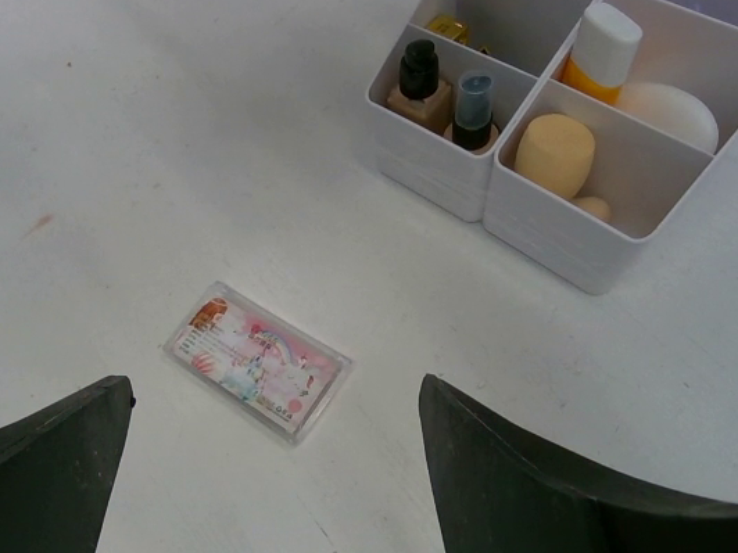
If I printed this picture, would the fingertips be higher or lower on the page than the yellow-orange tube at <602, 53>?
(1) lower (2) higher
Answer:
1
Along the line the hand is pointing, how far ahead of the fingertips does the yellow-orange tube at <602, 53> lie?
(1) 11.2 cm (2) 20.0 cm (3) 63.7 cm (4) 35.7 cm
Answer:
2
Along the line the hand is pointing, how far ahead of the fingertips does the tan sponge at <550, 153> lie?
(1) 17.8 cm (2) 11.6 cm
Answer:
1
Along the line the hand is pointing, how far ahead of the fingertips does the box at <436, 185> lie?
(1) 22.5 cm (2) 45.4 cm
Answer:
1
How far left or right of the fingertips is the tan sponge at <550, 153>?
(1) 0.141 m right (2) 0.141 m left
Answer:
1
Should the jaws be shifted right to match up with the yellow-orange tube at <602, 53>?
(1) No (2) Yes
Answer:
2
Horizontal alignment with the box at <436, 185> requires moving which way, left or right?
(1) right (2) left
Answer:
1
